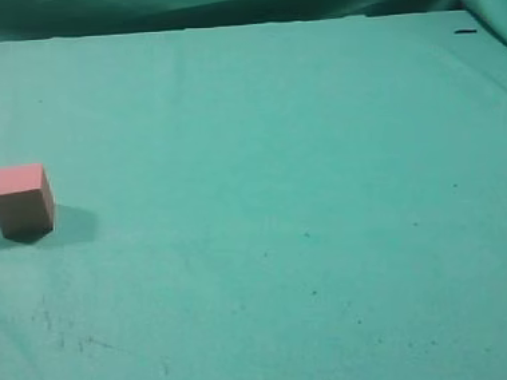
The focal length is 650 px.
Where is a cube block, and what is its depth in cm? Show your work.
Position in the image: (22, 198)
Edges: (12, 166), (31, 240)
Span in the image = √((31 − 12)² + (240 − 166)²) = 76 px
Real span ≈ 4.7 cm
Distance from the camera = focal length × real span ÷ span in the image = 650 × 4.7 ÷ 76 = 40.2 cm
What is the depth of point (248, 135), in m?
0.496
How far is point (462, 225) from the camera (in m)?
0.386
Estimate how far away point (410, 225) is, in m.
0.389
